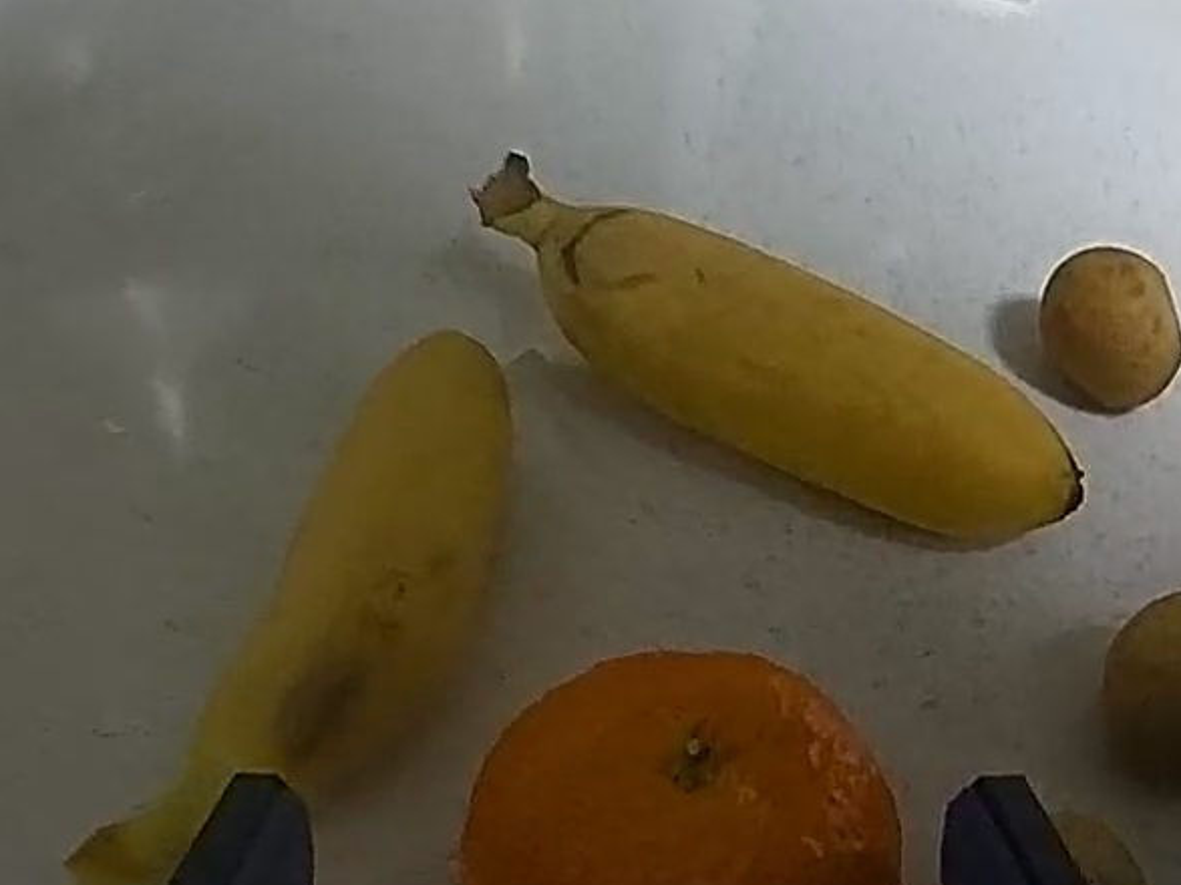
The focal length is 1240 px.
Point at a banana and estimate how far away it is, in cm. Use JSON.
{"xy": [735, 342], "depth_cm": 18.5}
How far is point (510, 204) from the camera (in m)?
0.21
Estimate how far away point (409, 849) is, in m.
0.15
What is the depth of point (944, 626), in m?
0.18
